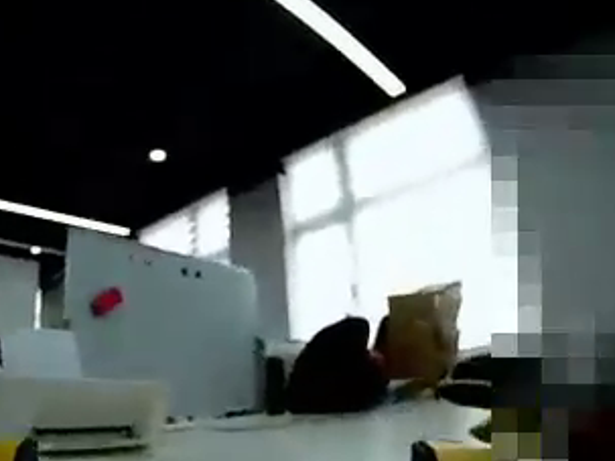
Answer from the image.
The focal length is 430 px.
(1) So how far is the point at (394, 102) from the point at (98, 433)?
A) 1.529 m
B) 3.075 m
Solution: B
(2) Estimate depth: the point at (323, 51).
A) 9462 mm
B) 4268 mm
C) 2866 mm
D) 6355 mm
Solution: C
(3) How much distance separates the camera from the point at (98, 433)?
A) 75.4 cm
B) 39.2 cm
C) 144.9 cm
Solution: A
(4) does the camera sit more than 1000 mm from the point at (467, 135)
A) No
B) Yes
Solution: B
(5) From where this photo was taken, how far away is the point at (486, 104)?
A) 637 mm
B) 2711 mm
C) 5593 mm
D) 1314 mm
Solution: B
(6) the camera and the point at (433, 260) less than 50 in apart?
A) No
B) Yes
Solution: A
